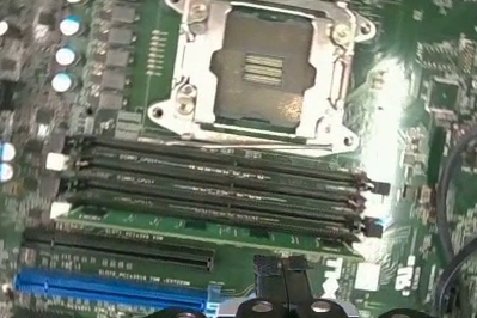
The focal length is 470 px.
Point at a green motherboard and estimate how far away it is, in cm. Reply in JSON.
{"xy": [224, 69], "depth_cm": 22.8}
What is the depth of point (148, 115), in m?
0.229
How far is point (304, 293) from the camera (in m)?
0.124
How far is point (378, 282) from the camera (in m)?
0.240
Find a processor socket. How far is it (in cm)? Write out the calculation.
Pixel: (264, 57)
Opposite edges: (176, 54), (348, 79)
Apparent size = sqrt((348 - 176)**2 + (79 - 54)**2) = 174 px
Physical size ~ 8.5 cm
Distance from the camera = focal length * physical size / apparent size = 470 * 8.5 / 174 = 23.0 cm
